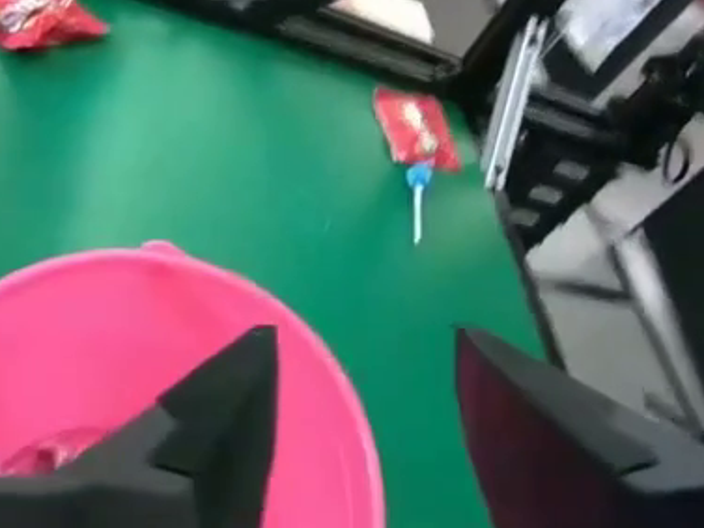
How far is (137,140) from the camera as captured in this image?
1.290ft

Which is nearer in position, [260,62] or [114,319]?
[114,319]

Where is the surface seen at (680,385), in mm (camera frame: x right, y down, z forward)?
(1052, 389, 2000)

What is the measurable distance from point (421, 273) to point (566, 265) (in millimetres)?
1800

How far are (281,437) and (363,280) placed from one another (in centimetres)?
19.1

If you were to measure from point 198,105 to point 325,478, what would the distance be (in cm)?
31.4

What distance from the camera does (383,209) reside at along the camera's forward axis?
1.550 ft

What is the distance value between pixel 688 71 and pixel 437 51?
28.3 centimetres

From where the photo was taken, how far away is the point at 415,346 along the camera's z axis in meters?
0.409

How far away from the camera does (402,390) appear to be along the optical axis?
0.383 meters

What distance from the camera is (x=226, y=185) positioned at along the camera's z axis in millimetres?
408

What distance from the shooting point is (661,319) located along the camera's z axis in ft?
7.021

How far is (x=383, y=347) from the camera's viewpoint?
395mm

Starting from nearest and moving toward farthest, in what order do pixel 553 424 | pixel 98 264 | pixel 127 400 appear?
pixel 553 424 < pixel 98 264 < pixel 127 400

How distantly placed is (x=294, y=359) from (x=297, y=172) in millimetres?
248

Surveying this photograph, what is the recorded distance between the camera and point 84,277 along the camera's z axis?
0.658 ft

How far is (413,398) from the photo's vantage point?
0.384 meters

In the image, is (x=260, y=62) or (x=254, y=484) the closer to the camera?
(x=254, y=484)

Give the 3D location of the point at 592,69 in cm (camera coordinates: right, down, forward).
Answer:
(103.2, -83.6, 263.4)

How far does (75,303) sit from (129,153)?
0.202 meters

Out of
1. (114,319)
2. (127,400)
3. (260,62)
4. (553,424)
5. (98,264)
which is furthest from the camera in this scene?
(260,62)

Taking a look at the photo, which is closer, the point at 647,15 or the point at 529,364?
the point at 529,364

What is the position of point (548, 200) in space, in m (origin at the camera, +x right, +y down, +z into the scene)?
(0.237, -0.077, 0.746)
